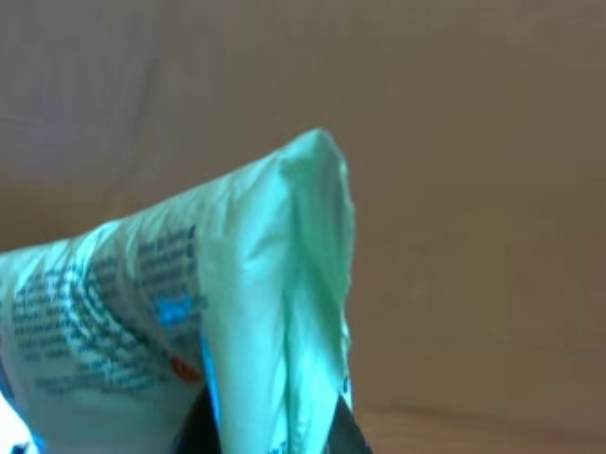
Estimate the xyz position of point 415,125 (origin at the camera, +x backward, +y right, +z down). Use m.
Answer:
(-0.294, 0.055, -0.050)

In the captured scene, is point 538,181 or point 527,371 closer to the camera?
point 538,181

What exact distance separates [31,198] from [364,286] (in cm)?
19.6

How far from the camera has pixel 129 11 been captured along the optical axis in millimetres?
237

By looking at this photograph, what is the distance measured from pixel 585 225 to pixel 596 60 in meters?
0.109

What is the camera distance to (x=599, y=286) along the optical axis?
39.4 cm

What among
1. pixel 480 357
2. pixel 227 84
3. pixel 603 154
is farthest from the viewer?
pixel 480 357

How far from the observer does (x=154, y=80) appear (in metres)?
0.258

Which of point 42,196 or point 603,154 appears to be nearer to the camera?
point 42,196

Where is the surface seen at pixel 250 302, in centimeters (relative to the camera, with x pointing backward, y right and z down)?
(-7.5, -0.7, 1.0)

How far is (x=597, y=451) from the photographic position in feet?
1.647

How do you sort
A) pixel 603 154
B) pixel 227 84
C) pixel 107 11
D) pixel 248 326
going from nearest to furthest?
pixel 248 326 < pixel 107 11 < pixel 227 84 < pixel 603 154

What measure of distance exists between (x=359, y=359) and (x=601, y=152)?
0.200 meters

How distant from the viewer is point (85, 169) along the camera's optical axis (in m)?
0.282

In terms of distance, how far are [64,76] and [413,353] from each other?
288 mm

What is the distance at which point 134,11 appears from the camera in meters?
0.237

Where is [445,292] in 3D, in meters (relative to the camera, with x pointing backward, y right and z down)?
(-0.377, 0.089, 0.041)

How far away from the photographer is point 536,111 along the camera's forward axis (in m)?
0.298

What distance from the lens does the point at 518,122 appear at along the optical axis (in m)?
0.301

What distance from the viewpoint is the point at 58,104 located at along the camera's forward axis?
258 mm

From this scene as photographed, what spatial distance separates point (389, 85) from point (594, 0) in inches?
3.80

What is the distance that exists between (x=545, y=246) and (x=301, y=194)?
0.318 meters

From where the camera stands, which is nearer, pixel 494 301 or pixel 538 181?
pixel 538 181
